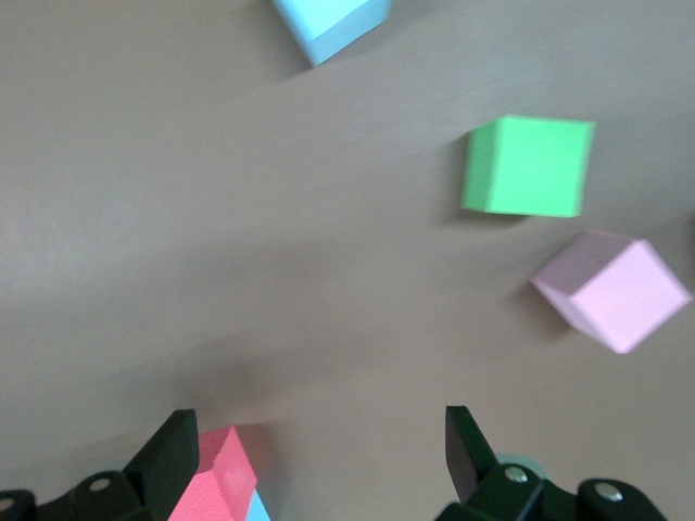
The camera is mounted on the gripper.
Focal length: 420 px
After the wrist spins the camera half a turn around its viewing axis, where would the purple block located at x=611, y=287 be relative to the red block located at x=218, y=494: left or right? -> left
To guard the green block located at x=527, y=162 against a sideways collision with the light blue block located at x=324, y=26, on which side of the green block located at x=527, y=162 should a bumper go, left or right? -> left
Which side of the light blue block located at x=324, y=26, left or right in the camera view, faces away from the purple block located at x=611, y=287? -> left
In a mirrored, selfie-style preview of this shot, which way from the red block located at x=218, y=494 is the green block located at x=527, y=162: right or left? -> left
